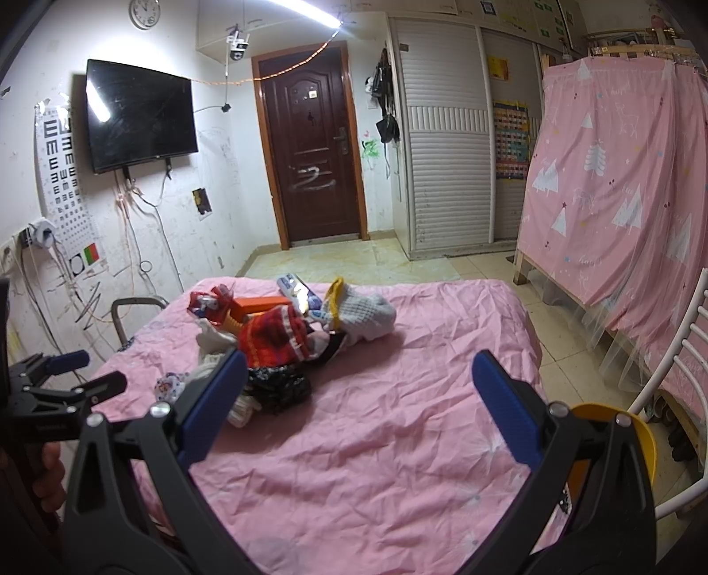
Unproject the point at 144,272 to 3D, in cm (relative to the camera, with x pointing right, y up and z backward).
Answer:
(-105.6, 3.2, -103.5)

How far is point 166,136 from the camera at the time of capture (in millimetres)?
1092

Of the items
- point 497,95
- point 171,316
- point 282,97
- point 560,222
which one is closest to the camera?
point 171,316

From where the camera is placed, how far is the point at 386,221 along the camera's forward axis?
8.843 feet

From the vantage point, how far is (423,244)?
2.163 metres

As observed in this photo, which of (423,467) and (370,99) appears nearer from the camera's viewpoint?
(423,467)

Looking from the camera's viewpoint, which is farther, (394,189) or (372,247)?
(372,247)

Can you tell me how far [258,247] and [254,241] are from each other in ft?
0.281

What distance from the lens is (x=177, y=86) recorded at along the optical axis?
1085 millimetres

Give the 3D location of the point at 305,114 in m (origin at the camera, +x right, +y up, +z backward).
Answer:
(-0.498, 1.552, -2.199)

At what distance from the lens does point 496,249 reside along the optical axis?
2.174m

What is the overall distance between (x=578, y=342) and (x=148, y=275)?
228.0cm

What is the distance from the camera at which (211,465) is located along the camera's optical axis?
166 mm

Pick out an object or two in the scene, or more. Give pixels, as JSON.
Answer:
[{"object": "bin", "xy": [647, 445]}, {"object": "curtain", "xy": [620, 177]}]

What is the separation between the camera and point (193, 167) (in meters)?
1.523

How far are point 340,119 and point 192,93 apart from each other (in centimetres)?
136.0

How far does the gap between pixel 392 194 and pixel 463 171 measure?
0.742 metres

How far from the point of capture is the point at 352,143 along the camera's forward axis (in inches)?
90.93
